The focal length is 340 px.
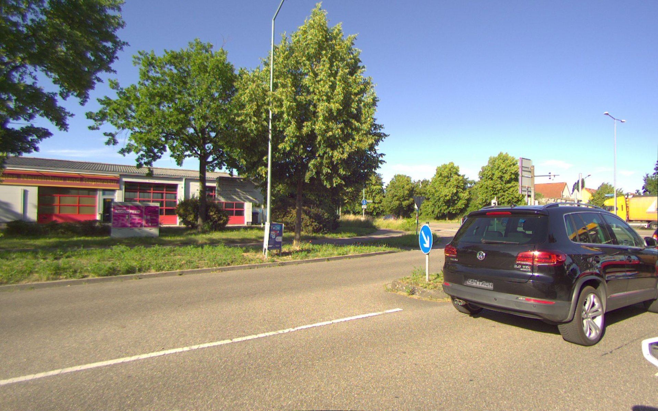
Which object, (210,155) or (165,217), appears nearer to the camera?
(210,155)

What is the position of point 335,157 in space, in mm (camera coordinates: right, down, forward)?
(140, -1716, 11880)

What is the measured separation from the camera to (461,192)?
221 feet

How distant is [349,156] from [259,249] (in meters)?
5.36

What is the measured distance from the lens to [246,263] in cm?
1033

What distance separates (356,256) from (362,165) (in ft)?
11.5

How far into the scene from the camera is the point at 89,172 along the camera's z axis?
2573 cm

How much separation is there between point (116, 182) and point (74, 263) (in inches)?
831

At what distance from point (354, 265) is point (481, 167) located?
59.7 metres

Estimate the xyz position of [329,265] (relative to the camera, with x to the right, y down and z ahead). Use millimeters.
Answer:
(-65, 1714, 10405)

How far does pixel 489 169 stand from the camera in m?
61.9

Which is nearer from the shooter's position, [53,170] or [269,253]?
[269,253]

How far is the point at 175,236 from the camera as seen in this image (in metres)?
16.6

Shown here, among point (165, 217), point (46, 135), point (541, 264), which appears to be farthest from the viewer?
point (165, 217)

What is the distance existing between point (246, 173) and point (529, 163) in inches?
1190

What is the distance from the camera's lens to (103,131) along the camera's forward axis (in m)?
16.6

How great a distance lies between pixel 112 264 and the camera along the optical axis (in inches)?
348

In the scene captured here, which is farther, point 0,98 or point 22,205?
point 22,205

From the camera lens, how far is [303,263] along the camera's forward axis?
10.8m

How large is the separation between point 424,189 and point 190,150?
67984mm

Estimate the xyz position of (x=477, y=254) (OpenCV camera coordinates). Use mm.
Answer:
(1896, 589, 4391)

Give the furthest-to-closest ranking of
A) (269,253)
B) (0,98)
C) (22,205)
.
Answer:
(22,205)
(269,253)
(0,98)

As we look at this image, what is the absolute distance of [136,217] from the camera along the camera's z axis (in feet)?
53.6
